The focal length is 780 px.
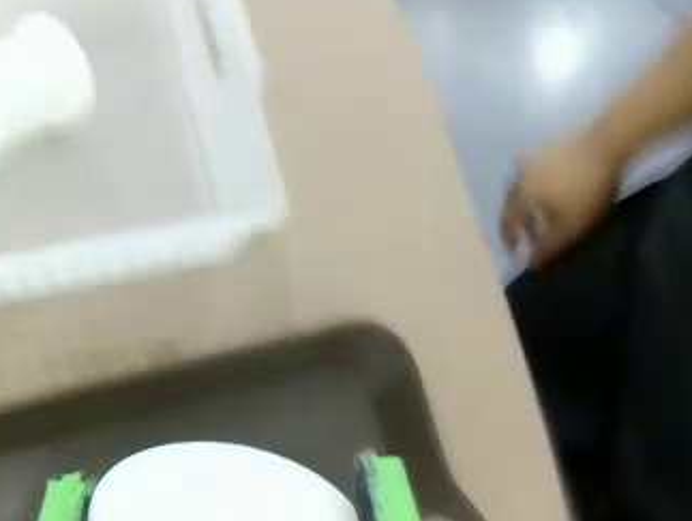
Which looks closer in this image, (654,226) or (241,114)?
(241,114)

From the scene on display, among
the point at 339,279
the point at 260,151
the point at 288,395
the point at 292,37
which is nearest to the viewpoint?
the point at 260,151

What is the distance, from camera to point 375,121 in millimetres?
436

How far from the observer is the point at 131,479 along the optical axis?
0.450ft

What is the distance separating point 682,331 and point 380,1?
264 millimetres

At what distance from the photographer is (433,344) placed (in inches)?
15.73

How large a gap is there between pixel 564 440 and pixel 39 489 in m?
0.389

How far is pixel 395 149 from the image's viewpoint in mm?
433

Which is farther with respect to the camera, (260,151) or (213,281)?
(213,281)

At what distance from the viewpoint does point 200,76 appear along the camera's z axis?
38.7cm

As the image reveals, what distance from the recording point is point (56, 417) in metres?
0.315

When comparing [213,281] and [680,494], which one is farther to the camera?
[680,494]

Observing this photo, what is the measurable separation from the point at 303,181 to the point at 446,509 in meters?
0.182

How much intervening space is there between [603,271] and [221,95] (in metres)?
0.304

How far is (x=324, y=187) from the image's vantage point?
0.413 m

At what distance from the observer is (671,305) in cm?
43.0

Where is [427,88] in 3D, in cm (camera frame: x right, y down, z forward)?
(5.0, -10.1, 45.4)

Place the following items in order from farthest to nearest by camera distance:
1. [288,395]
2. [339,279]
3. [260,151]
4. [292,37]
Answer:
[292,37] → [339,279] → [288,395] → [260,151]

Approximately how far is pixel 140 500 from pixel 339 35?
36.6 centimetres

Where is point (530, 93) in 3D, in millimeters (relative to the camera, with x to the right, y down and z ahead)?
(405, -363, 1646)

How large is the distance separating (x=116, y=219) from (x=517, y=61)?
145.4 cm

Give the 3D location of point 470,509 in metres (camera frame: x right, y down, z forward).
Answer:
(0.060, 0.114, 0.349)

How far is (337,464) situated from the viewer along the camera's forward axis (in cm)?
36.4
